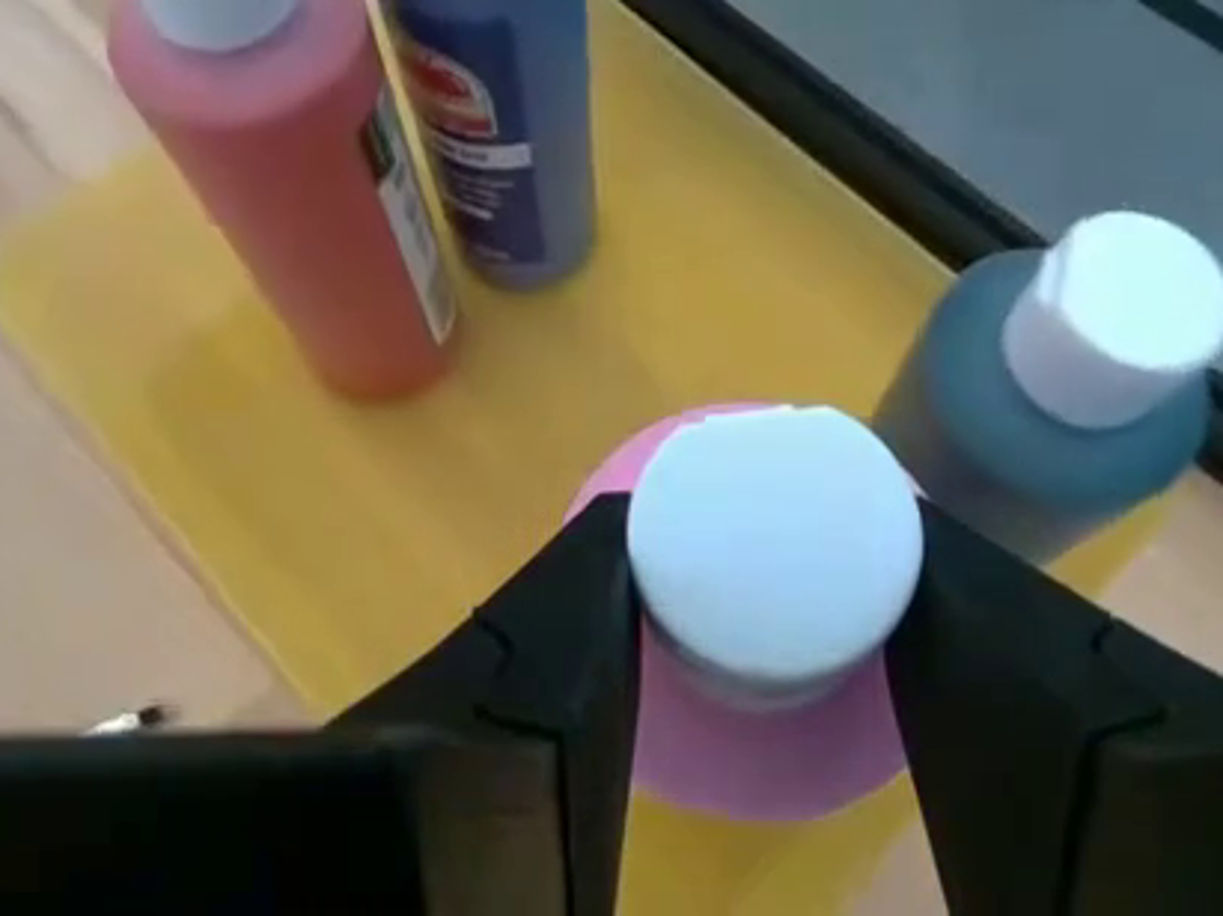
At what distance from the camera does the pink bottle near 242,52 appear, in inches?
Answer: 6.9 inches.
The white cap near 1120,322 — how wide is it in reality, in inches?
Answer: 1.3 inches.
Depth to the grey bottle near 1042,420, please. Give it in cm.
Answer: 15.4 centimetres.
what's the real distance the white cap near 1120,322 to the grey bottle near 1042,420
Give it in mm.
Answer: 22 millimetres.
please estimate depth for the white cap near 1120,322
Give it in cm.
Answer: 13.9 centimetres.
